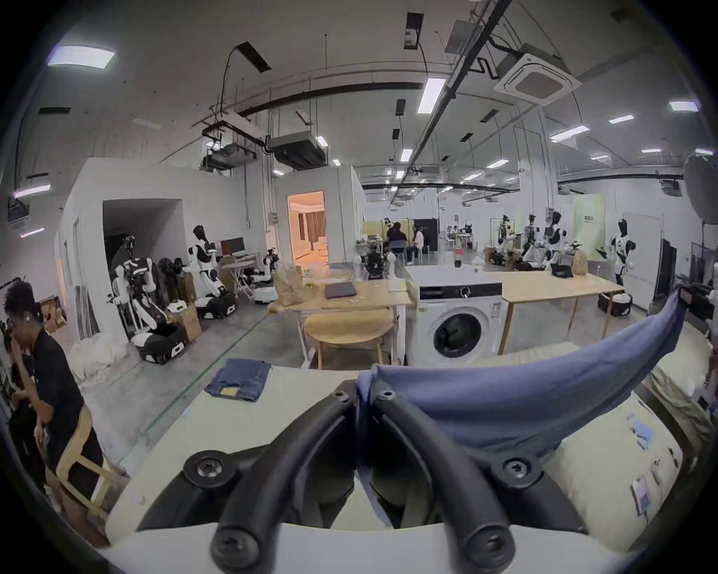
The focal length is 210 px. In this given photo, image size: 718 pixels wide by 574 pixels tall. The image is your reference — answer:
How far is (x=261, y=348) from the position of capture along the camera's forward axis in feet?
7.056

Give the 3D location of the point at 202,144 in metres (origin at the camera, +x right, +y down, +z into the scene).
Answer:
(-4.039, -3.698, 3.669)

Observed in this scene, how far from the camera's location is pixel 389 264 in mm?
2559

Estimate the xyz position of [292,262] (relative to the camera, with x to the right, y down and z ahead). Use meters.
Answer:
(-2.024, -0.773, 6.207)

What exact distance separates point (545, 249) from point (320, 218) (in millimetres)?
6111

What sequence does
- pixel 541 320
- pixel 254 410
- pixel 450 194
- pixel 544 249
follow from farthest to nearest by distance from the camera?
pixel 450 194, pixel 544 249, pixel 541 320, pixel 254 410

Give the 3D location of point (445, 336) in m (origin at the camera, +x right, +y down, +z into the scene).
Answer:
(0.572, 0.324, 1.317)

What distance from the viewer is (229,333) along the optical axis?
2.485 m

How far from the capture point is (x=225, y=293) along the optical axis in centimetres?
307.9

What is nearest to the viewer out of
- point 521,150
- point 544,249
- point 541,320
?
point 541,320

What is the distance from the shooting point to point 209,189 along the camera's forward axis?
12.987 ft

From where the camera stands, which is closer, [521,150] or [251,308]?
[251,308]

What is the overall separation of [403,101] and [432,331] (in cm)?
667.5

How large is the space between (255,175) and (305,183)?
1450mm

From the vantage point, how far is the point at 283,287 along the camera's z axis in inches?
52.53

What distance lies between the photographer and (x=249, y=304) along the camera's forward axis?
11.809ft

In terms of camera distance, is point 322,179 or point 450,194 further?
point 450,194

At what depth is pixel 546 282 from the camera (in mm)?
1387

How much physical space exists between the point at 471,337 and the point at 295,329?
2.038 meters

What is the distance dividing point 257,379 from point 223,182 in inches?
223.27

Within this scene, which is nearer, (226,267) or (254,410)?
(254,410)

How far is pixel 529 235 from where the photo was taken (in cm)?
400.2

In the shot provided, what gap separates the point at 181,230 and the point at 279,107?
13.828 feet
